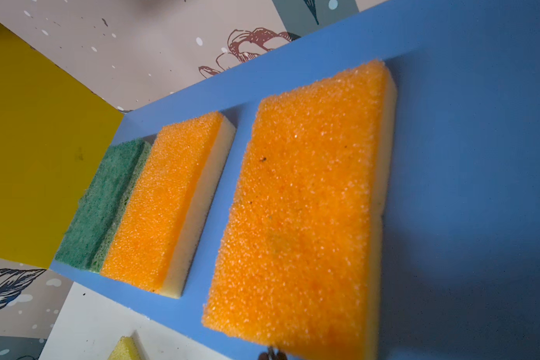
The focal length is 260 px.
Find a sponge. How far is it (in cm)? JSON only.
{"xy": [295, 282], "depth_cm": 9.7}
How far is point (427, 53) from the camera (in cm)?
12.6
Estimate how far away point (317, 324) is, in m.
0.09
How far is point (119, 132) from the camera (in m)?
0.34
